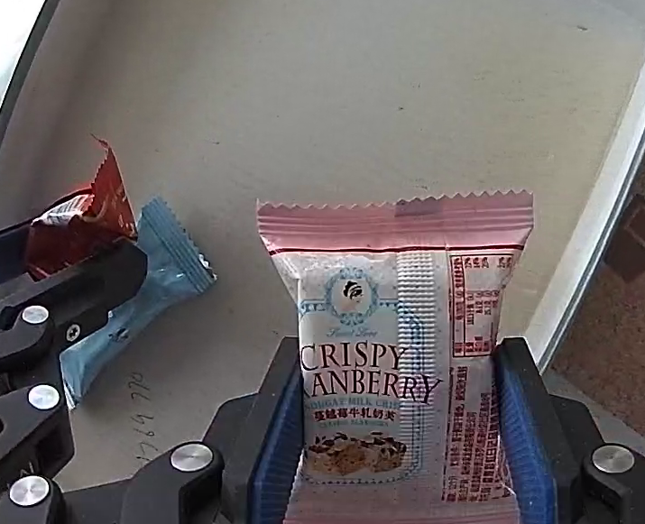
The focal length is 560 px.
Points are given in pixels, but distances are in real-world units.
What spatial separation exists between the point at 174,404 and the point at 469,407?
139 mm

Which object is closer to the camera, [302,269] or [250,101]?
[302,269]

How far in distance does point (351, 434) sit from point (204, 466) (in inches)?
1.62

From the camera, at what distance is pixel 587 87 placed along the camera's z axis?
162 mm

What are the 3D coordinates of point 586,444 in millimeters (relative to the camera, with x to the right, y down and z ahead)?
(41, 30, 78)

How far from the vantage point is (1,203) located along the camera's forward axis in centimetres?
20.8

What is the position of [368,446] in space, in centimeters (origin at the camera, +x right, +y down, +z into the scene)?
(0.9, 3.9, 11.3)

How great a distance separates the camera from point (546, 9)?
163 mm

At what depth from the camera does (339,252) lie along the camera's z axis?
0.109 m

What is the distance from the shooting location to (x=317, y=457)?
0.115 m

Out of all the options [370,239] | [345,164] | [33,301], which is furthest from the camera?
[345,164]

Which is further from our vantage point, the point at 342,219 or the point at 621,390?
the point at 621,390

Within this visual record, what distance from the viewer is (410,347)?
0.109 metres

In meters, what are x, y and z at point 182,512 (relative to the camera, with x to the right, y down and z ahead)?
(-0.020, 0.035, 0.071)

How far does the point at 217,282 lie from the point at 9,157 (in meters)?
0.105

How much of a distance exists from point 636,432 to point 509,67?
0.139 m

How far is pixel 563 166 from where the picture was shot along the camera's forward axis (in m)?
0.167

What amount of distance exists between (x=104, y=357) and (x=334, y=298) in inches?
5.54

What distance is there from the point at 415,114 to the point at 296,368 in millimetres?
103

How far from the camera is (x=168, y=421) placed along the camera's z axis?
0.214m

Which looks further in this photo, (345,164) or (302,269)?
(345,164)

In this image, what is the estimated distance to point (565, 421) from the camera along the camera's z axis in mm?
85

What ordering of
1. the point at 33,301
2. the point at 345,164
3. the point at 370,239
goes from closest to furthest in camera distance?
1. the point at 370,239
2. the point at 33,301
3. the point at 345,164
